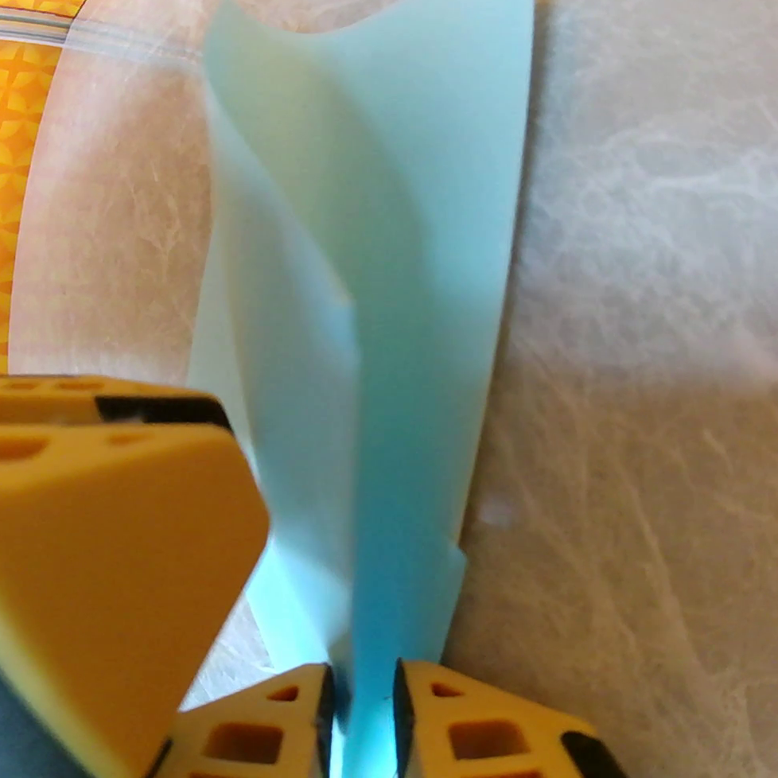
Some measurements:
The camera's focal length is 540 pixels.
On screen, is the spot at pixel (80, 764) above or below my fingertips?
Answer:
The spot at pixel (80, 764) appears below the fingertips in the picture.
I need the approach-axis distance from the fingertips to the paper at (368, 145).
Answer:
Close to 48 millimetres.
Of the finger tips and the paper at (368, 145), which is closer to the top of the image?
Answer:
The paper at (368, 145) is closer to the top edge than the finger tips.
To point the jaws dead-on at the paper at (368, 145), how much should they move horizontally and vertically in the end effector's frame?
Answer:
It's 1 millimetre to the right and 85 millimetres up.
